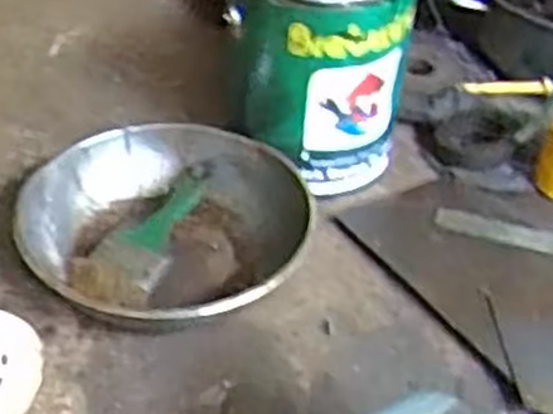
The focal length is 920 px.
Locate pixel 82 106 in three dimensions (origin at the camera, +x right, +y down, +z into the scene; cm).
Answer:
(-21.7, -11.3, 101.0)

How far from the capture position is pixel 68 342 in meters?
0.726

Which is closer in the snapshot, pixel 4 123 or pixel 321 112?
pixel 321 112

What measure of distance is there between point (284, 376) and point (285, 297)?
0.265ft

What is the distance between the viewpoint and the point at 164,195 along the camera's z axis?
85.6cm

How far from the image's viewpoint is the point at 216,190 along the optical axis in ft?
2.775

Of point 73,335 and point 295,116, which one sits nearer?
point 73,335

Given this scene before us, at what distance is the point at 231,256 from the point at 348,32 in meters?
0.223

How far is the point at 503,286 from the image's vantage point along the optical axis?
31.09 inches

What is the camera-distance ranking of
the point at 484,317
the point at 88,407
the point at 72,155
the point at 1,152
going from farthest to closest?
the point at 1,152
the point at 72,155
the point at 484,317
the point at 88,407

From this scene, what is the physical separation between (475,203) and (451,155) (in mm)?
73

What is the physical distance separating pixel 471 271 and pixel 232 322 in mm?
213

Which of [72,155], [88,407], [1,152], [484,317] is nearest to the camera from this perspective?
[88,407]

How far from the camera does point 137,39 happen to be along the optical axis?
3.694ft

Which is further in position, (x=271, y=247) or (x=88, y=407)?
(x=271, y=247)

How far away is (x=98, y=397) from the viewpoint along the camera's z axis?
68.3 cm

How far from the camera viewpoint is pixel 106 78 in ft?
3.477

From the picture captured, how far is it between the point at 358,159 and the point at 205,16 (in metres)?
0.389

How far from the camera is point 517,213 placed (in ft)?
2.862

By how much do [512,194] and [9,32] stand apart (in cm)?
64.6

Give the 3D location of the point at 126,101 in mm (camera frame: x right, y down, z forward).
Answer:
(-166, -117, 1005)

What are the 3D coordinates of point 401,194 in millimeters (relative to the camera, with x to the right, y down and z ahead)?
(119, -12, 894)

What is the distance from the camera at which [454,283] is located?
31.13 inches
